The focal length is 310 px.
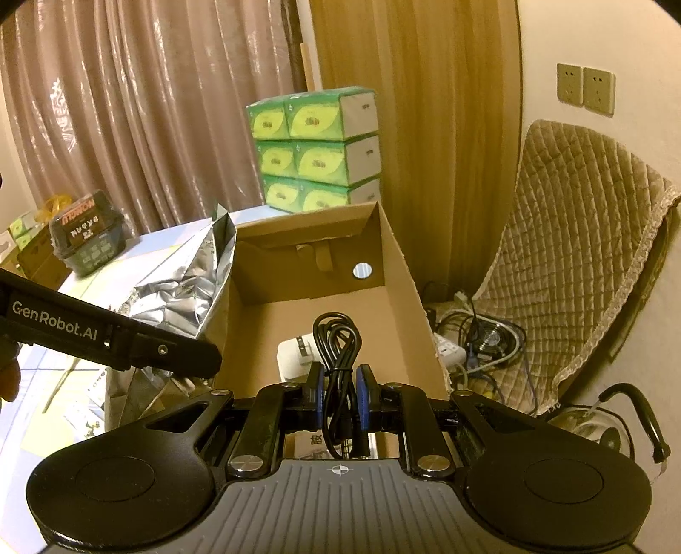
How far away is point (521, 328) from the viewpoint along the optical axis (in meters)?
0.691

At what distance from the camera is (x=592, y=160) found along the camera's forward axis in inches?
15.69

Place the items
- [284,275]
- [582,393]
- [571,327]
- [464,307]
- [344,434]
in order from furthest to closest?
[464,307], [582,393], [571,327], [284,275], [344,434]

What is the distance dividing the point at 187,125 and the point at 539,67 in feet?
4.716

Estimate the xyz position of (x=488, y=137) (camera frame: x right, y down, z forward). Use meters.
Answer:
(0.377, -0.395, 0.665)

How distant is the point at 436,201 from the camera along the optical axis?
2.506ft

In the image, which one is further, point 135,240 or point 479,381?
point 135,240

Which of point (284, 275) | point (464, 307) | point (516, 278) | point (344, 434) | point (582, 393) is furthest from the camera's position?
point (464, 307)

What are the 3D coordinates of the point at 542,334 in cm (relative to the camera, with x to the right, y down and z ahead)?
(46.2, 8.8, 61.1)

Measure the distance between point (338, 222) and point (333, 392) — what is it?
0.275 m

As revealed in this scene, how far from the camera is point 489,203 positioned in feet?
2.577

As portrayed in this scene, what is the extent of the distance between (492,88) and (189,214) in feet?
4.879

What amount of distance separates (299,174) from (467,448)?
1.931 ft

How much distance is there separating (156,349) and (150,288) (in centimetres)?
6.1

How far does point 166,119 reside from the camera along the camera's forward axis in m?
1.212

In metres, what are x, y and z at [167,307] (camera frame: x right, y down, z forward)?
(-0.096, 0.006, 0.162)

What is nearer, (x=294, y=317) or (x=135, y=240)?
(x=294, y=317)

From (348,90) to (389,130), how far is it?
0.767 feet

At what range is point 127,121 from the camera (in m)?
1.127

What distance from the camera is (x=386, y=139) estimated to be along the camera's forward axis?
2.143ft

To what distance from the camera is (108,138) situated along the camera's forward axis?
1.154 meters

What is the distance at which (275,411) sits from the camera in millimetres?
78

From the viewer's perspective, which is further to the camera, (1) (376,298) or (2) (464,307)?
(2) (464,307)
